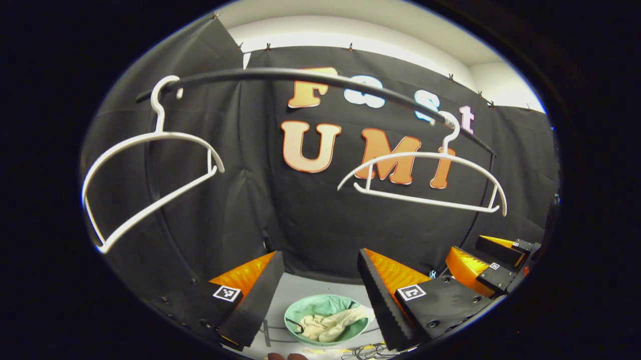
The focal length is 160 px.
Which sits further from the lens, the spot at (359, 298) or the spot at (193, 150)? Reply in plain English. The spot at (359, 298), I'd say.
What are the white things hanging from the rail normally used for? Hanging up clothes.
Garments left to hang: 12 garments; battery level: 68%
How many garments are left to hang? 12 garments
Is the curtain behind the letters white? No, the curtain is black.
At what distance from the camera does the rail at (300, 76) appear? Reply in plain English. 5.5 in.
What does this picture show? A fisheye view from a gripper shows two white hangers on a dark rail, a green basin with pale cloth in it, and colourful letters on a black curtain.
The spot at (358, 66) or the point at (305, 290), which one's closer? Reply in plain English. Looks like the spot at (358, 66).
